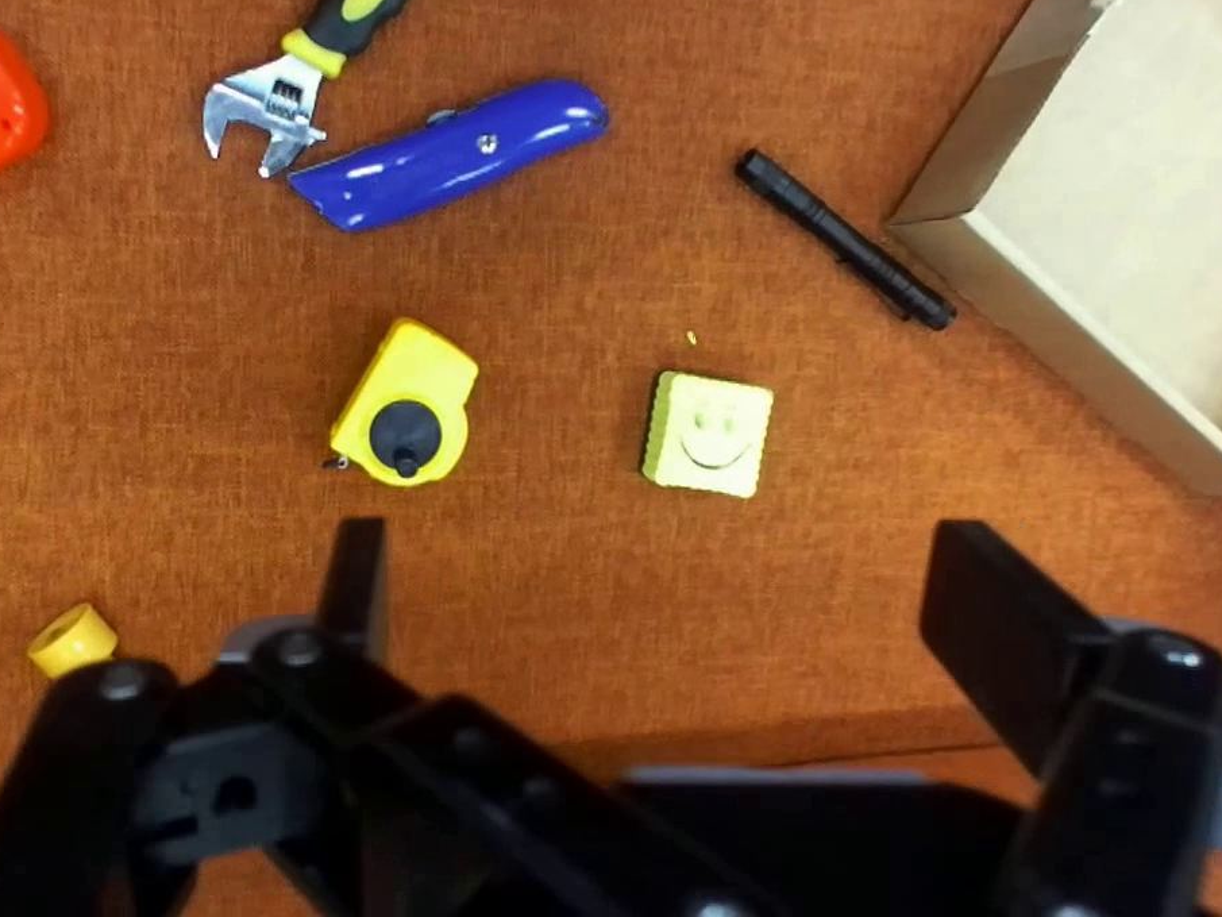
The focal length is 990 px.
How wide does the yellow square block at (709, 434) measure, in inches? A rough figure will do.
~2 in

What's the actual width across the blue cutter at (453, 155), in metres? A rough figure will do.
~0.03 m

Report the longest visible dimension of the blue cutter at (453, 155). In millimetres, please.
~129 mm

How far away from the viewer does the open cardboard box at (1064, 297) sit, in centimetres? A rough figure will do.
~43 cm

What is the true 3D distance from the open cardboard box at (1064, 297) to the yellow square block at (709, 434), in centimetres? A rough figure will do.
~16 cm

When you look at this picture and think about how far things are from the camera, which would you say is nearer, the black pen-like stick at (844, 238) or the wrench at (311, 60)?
The wrench

